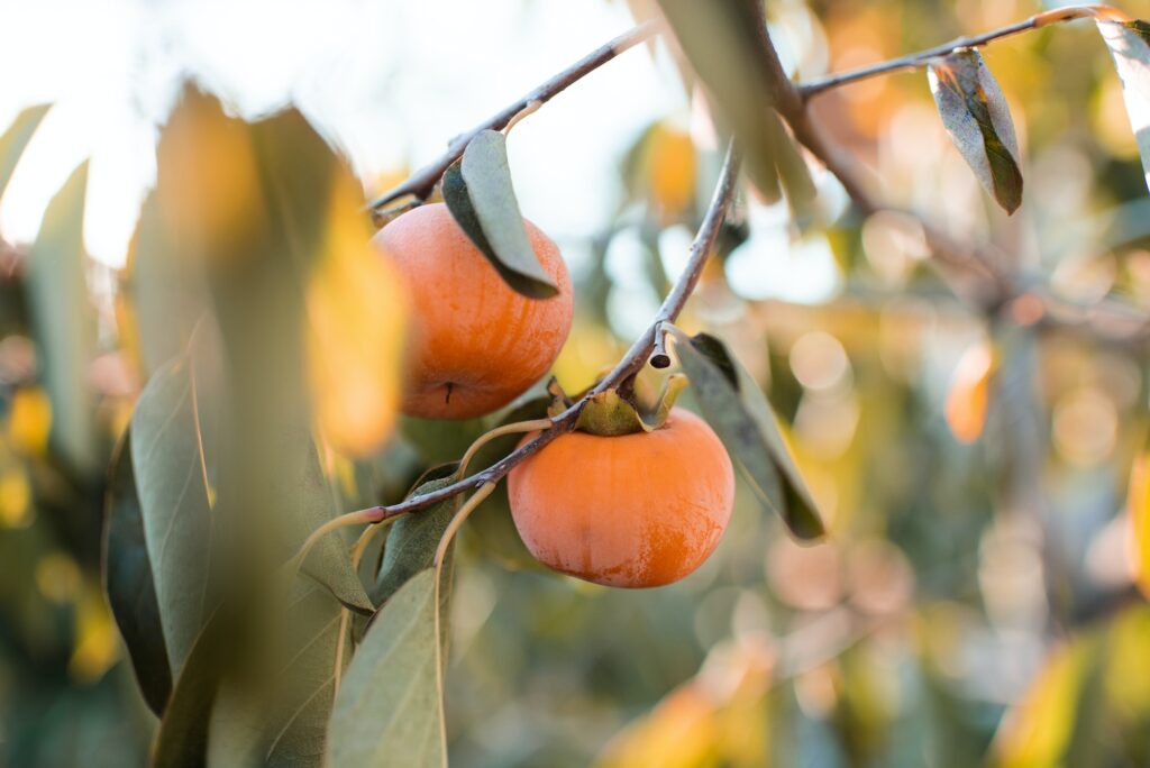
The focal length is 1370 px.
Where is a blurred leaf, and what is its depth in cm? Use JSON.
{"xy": [176, 500], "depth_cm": 44.0}
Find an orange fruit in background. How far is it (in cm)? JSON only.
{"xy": [624, 502], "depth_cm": 40.8}
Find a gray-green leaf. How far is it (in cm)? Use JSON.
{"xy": [64, 323], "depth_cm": 56.1}
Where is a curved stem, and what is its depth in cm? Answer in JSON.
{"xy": [513, 109], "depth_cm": 43.1}
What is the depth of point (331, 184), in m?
0.36
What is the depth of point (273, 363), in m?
0.32
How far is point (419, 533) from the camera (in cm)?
42.0
